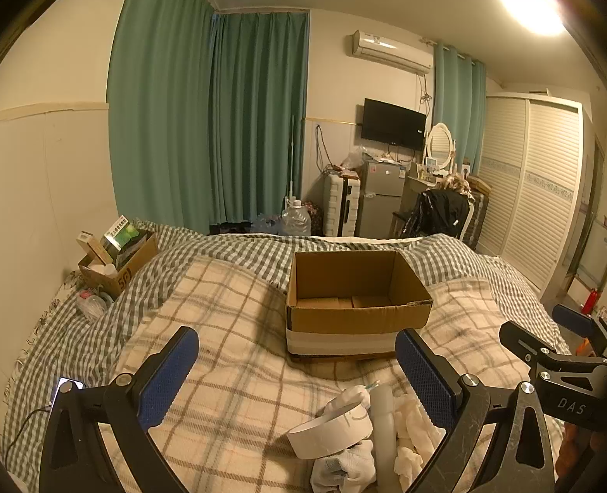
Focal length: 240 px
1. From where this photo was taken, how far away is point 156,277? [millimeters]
425 mm
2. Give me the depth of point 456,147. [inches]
88 in
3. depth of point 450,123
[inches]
83 in
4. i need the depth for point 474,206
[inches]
87 in
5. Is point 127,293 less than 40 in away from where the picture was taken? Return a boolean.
True
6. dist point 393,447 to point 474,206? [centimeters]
287 cm
